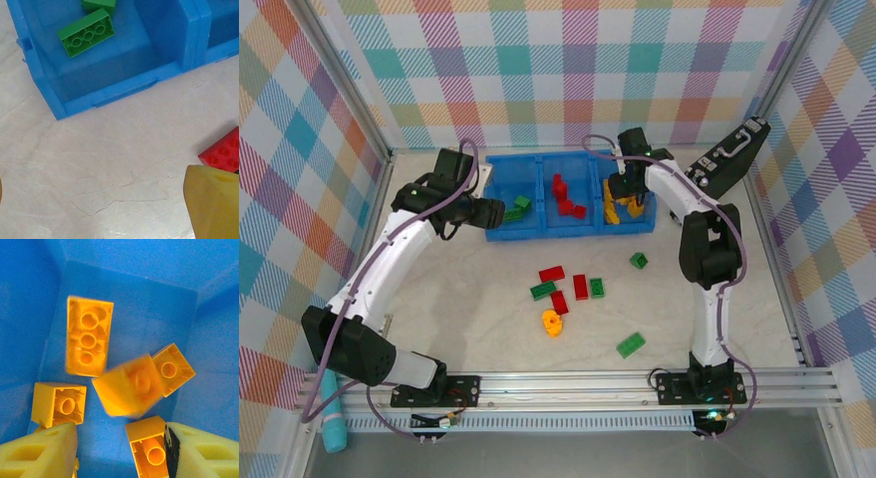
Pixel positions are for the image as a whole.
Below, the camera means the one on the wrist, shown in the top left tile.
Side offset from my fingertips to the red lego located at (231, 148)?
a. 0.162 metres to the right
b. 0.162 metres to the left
a.

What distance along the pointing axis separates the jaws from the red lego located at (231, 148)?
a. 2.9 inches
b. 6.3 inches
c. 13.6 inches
b.

